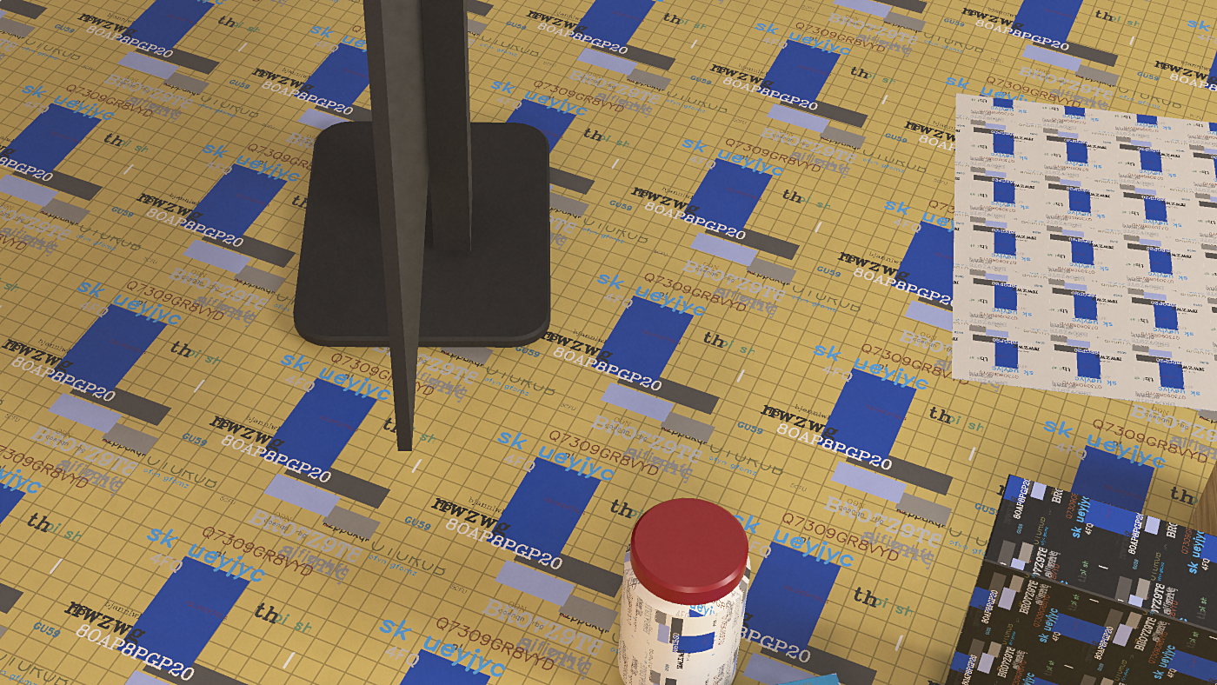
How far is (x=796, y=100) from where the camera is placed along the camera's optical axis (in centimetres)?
139.5

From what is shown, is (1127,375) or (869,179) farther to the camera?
(869,179)

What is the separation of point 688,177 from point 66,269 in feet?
1.44

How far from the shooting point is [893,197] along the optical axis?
132.4 centimetres

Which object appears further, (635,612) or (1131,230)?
(1131,230)

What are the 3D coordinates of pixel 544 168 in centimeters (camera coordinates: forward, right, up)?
(131.8, -4.6, 12.5)

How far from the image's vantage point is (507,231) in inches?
50.07

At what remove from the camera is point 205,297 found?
48.53 inches

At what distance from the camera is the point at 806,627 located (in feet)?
3.50

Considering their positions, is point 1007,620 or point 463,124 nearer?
point 1007,620

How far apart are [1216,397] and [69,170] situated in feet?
2.64

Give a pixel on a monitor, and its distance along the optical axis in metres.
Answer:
(465, 217), 1.235 metres

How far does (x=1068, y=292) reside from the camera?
1.26 m

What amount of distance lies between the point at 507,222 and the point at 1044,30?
1.595 ft

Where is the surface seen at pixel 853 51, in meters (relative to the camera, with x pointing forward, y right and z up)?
(1.439, 0.191, 0.227)

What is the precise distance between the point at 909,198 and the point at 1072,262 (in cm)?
12.3

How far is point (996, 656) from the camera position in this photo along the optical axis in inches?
37.34

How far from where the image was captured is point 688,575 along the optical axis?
94.6cm
